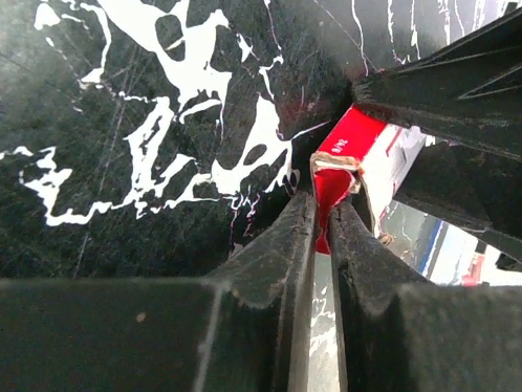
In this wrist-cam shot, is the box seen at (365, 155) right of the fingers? Yes
